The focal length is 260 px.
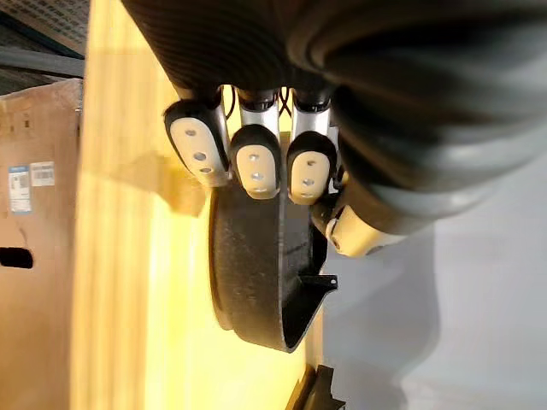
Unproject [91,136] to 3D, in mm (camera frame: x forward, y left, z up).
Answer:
(125, 94, 38)

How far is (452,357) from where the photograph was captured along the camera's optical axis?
74.0cm

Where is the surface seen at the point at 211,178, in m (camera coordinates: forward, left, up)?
(0.110, 0.031, 0.015)

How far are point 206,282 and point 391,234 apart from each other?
0.11m

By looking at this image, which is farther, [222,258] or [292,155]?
[222,258]

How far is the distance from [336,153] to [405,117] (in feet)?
0.14

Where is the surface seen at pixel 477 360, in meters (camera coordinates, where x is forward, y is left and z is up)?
(0.722, -0.535, -0.404)

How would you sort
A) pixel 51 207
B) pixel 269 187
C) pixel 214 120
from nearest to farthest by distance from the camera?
pixel 214 120
pixel 269 187
pixel 51 207

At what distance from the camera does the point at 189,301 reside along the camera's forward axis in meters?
0.14

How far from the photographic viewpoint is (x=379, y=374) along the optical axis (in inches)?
31.03

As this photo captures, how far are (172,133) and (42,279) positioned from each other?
37.9cm

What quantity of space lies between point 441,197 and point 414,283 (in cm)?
80.9

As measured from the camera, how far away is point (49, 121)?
334 mm

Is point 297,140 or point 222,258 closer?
point 297,140

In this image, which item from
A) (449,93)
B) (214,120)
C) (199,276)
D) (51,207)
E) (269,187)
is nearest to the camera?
(449,93)

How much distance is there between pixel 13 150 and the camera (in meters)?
0.35

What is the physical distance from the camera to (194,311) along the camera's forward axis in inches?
5.48

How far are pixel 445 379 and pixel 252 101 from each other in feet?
3.13

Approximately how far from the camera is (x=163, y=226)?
0.389 ft

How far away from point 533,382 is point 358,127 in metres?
1.02

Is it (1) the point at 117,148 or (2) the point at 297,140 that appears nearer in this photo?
(2) the point at 297,140

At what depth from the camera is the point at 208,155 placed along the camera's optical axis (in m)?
0.10

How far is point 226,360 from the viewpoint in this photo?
0.559 feet
